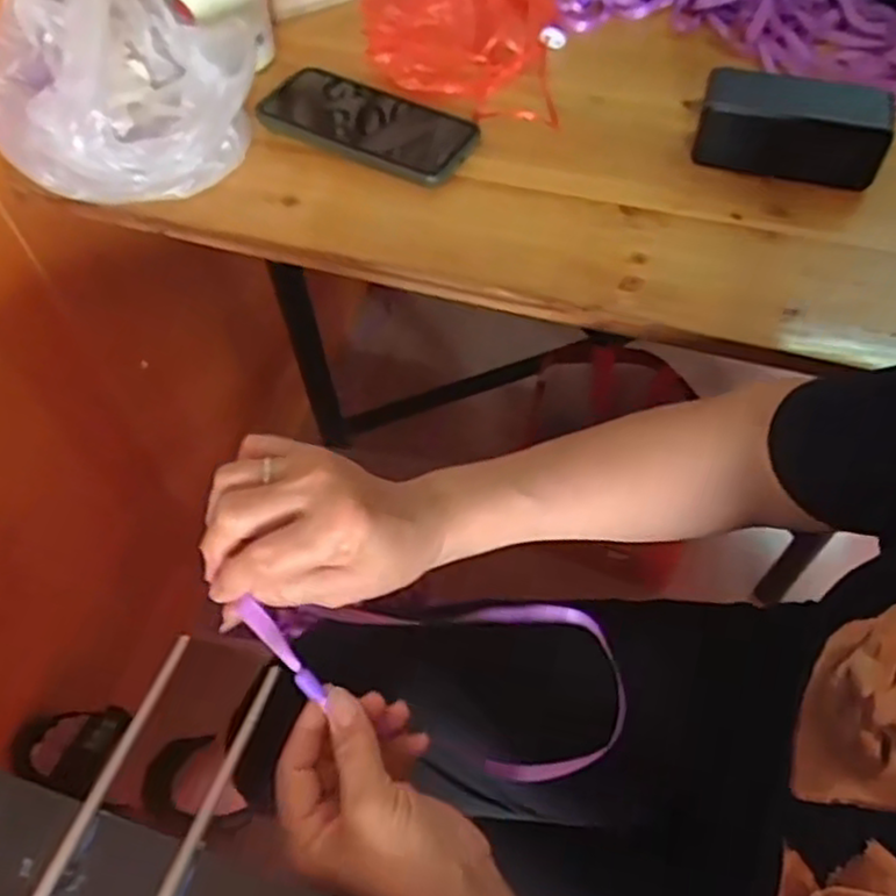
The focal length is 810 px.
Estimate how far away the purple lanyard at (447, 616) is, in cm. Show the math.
Endpoints: (249, 633), (608, 638)
Real size: about 20.6 cm
Apparent size = sqrt((608 - 249)^2 + (638 - 633)^2) = 359 px
Depth = focal length * real size / apparent size = 810 * 20.6 / 359 = 46.5 cm
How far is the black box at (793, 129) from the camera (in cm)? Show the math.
Endpoints: (699, 114), (891, 144)
Real size: about 14.0 cm
Apparent size = sqrt((891 - 699)^2 + (144 - 114)^2) = 194 px
Depth = focal length * real size / apparent size = 810 * 14.0 / 194 = 58.5 cm
